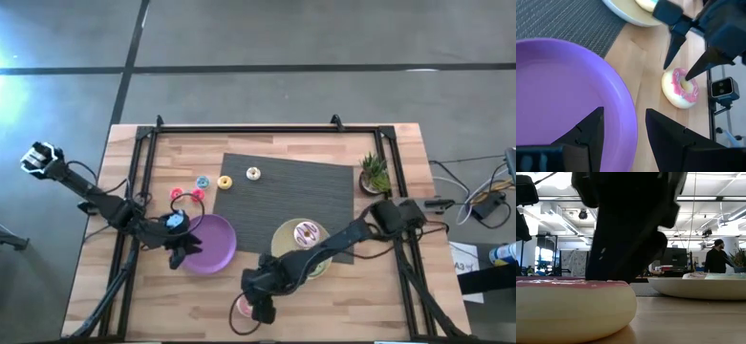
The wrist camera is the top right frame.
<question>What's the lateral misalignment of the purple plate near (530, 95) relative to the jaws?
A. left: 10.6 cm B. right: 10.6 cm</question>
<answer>A.</answer>
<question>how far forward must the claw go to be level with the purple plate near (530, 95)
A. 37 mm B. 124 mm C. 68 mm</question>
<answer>C.</answer>
